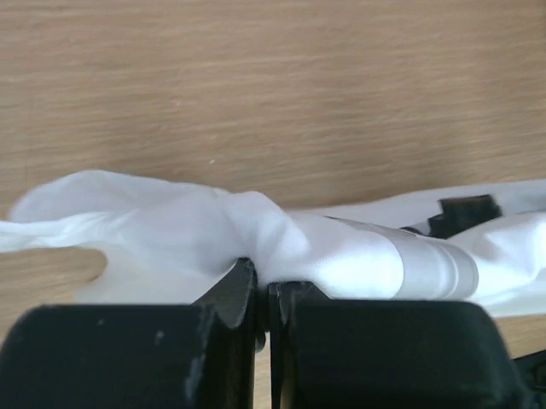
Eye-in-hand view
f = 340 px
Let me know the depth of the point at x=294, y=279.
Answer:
About 10.5 cm.
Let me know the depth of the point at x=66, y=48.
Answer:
About 33.7 cm.
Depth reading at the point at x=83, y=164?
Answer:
About 33.8 cm.
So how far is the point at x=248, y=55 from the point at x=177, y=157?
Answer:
About 14.0 cm.
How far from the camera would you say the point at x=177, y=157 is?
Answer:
About 35.7 cm.
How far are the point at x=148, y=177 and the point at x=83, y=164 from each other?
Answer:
About 6.4 cm.
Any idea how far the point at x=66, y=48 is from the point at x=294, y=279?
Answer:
About 36.8 cm.
